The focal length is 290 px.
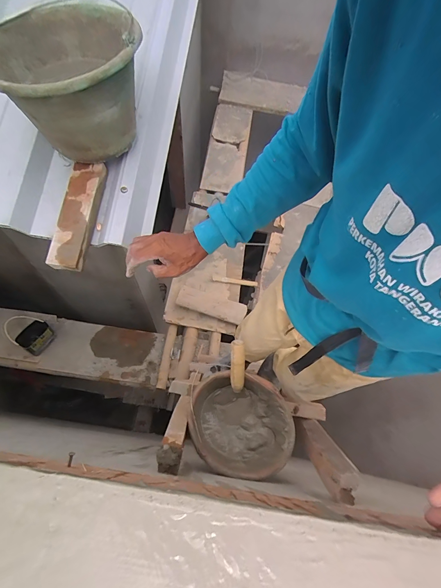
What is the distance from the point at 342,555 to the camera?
0.262 meters

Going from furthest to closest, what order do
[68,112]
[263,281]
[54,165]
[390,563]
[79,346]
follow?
[263,281] → [79,346] → [54,165] → [68,112] → [390,563]

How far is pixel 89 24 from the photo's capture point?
0.555m

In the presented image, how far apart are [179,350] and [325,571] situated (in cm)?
162.4

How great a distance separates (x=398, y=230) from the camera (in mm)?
239

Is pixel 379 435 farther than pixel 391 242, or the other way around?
pixel 379 435

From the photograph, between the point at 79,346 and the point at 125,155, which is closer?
the point at 125,155

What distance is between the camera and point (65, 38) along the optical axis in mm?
553

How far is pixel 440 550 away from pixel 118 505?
0.984 ft

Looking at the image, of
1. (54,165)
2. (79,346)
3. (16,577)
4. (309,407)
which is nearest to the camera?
(16,577)

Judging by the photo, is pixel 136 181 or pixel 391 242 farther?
pixel 136 181

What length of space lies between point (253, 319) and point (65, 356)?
145.2 centimetres

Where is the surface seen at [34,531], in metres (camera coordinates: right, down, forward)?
(-0.166, 0.213, 0.250)

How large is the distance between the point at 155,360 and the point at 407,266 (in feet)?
5.592

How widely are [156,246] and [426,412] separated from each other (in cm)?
124.6

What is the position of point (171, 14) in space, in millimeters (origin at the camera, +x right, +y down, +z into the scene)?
(-119, -662, 710)

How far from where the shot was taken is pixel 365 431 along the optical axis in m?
1.520

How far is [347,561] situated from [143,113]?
2.590 ft

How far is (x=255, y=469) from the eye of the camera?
2.140 ft

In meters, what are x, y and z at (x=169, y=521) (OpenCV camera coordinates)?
(-0.048, 0.209, 0.259)

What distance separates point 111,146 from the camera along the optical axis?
0.564 meters

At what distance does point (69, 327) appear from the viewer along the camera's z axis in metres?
1.861

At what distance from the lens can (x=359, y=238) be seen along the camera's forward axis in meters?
0.284
